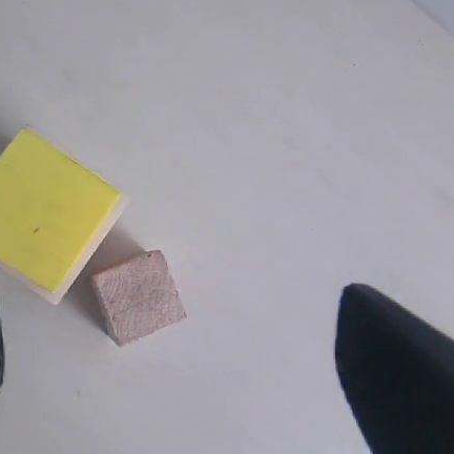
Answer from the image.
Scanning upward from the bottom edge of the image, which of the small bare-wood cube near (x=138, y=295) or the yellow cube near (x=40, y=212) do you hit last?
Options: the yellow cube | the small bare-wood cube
the yellow cube

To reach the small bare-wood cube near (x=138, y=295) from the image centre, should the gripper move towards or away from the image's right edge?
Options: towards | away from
away from

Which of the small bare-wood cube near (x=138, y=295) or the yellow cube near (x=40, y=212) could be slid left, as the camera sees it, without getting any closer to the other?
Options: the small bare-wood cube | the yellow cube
the yellow cube

